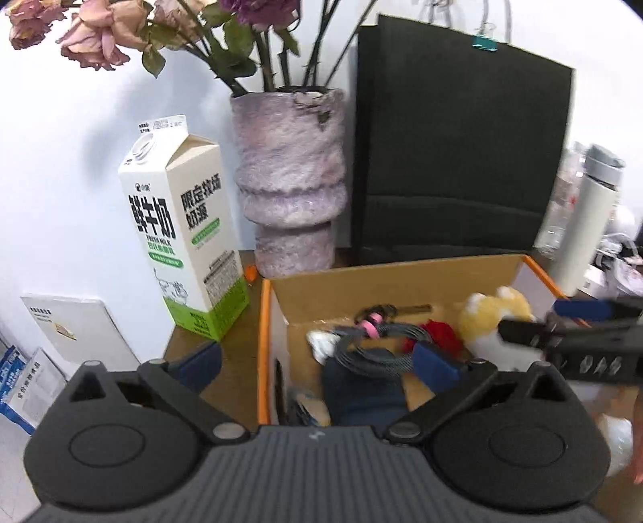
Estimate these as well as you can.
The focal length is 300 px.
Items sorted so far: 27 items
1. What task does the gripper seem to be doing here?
It seems to be picking items out of an open box or putting them into it.
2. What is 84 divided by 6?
84 divided by 6 is 14.
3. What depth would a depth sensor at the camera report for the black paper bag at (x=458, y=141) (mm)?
282 mm
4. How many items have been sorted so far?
27 items
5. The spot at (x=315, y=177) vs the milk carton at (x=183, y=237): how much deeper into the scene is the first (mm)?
62 mm
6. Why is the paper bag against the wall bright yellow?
The paper bag against the wall is black, not bright yellow.
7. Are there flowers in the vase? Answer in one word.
Yes
